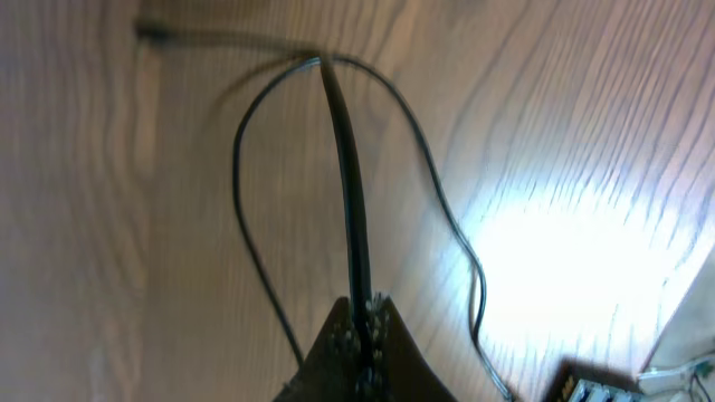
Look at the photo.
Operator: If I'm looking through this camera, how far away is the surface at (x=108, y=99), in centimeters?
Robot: 29.0 centimeters
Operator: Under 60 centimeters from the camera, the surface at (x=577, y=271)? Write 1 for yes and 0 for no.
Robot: 1
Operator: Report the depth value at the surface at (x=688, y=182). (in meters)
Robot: 0.269 meters
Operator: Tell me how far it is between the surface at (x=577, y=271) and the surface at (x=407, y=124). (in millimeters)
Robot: 186 millimeters
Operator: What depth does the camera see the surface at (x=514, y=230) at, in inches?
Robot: 11.5 inches
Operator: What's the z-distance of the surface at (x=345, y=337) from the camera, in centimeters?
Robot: 7.8 centimeters
